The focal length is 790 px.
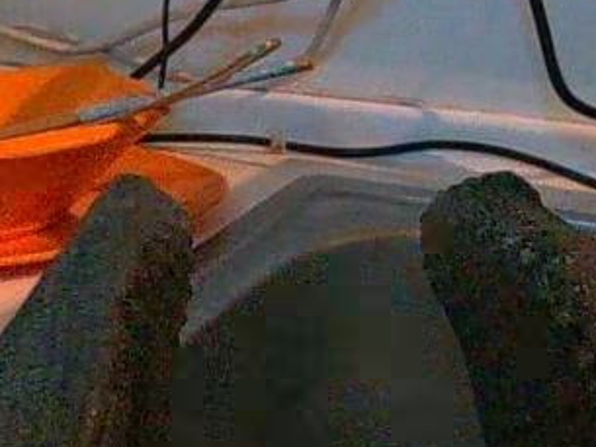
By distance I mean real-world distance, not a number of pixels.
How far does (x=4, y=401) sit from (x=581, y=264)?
2.15 inches

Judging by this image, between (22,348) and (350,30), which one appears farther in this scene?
(350,30)

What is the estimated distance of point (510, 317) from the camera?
0.085 meters

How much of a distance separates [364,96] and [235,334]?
22.7 cm

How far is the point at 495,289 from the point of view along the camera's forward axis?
89 mm

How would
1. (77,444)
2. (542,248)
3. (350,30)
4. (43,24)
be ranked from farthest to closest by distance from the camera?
(43,24) → (350,30) → (542,248) → (77,444)

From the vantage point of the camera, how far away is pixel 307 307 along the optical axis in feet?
1.186

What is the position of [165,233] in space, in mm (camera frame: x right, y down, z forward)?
(-16, 1, 97)

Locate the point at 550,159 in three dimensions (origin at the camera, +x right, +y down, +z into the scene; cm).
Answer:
(14.2, -3.7, 45.0)

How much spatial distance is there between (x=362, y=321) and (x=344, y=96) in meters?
0.174

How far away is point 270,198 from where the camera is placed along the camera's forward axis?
1.376ft

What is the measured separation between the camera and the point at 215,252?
13.92 inches

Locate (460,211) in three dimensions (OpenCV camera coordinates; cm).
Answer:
(2.0, -0.2, 10.1)

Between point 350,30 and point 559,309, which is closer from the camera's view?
point 559,309

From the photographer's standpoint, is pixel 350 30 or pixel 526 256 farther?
pixel 350 30

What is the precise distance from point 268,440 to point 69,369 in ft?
0.957

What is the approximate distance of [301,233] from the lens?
15.12 inches

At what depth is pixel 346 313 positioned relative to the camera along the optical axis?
377 mm

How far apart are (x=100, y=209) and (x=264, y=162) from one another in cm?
38.6

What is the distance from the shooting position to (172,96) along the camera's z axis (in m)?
0.335

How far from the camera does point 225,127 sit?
52.5 cm

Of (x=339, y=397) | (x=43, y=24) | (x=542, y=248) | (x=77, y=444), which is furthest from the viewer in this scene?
(x=43, y=24)
